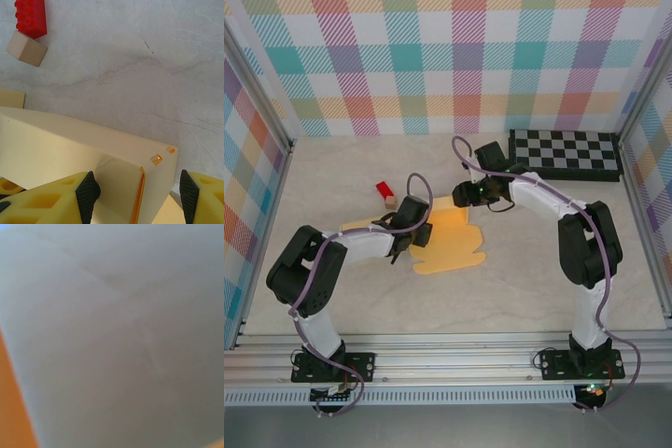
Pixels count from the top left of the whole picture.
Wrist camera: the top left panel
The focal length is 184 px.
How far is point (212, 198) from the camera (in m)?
0.064
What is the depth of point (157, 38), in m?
0.193
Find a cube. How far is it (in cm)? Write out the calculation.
Pixel: (27, 48)
Opposite edges: (20, 61), (31, 39)
Span in pixels = √((31 − 20)² + (61 − 39)²) = 25 px
Physical span ≈ 3.1 cm
Depth = focal length × physical span / span in pixels = 184 × 3.1 / 25 = 22.8 cm
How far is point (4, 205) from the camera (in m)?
0.061
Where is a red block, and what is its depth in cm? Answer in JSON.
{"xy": [30, 17], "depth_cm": 23.6}
